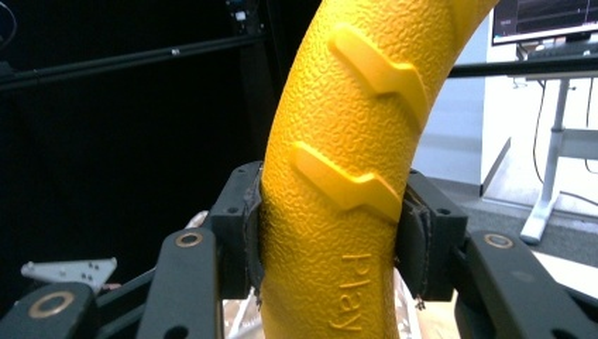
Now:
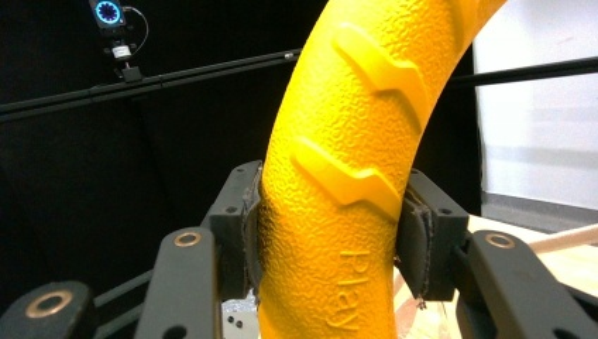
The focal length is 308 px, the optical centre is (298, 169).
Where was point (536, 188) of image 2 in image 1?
hidden
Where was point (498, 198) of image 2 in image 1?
hidden
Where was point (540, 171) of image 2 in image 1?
hidden
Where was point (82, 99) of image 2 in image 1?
out of view
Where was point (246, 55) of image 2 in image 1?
[132, 50]
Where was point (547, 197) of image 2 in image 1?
hidden
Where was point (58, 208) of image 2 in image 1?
out of view
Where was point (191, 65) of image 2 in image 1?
[71, 60]
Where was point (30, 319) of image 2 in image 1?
on the gripper
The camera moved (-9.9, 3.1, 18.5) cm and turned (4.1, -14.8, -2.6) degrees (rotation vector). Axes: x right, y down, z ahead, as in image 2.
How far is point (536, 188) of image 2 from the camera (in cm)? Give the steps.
In image 1: hidden, so can't triangulate
Depth by eye ~ 145.9 cm
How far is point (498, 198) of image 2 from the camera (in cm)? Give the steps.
In image 1: hidden, so can't triangulate
Depth by eye ~ 159.3 cm
